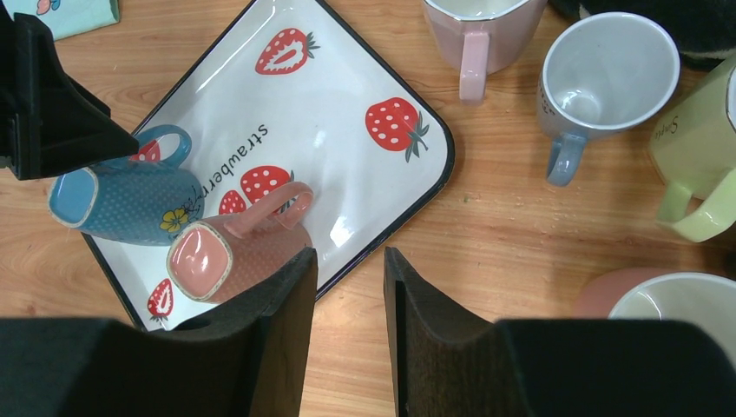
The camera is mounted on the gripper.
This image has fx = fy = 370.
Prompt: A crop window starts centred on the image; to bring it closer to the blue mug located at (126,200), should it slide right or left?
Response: Left

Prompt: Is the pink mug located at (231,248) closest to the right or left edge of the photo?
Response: Left

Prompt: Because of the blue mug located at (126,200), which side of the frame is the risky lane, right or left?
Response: Left

